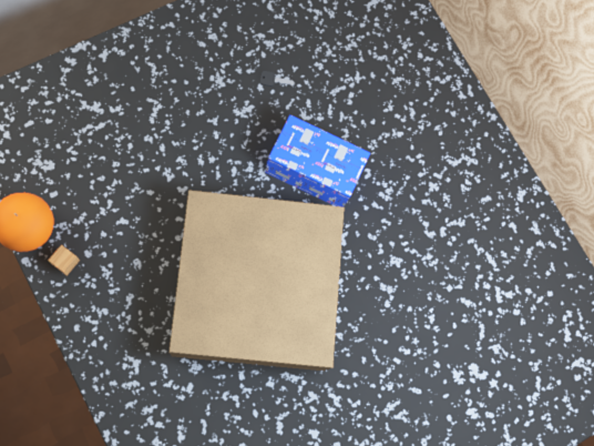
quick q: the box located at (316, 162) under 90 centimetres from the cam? Nope.
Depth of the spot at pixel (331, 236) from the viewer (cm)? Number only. 110.2
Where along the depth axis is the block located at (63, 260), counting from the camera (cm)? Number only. 110.9
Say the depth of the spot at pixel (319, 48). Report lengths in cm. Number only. 125.7
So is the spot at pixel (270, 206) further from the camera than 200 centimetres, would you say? Nope.
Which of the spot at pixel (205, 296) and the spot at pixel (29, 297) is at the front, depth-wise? spot at pixel (205, 296)
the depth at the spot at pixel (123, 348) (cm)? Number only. 111.8
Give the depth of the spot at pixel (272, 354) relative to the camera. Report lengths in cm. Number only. 105.6
